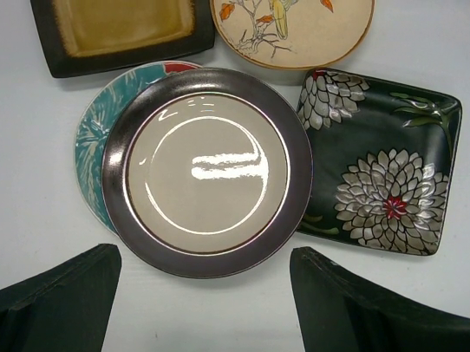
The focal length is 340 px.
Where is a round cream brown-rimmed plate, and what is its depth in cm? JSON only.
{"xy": [277, 34], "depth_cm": 40.3}
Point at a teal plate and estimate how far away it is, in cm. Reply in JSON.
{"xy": [99, 117], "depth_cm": 38.0}
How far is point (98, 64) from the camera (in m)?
0.38
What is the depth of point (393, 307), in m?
0.08
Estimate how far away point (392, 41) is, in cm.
41.4
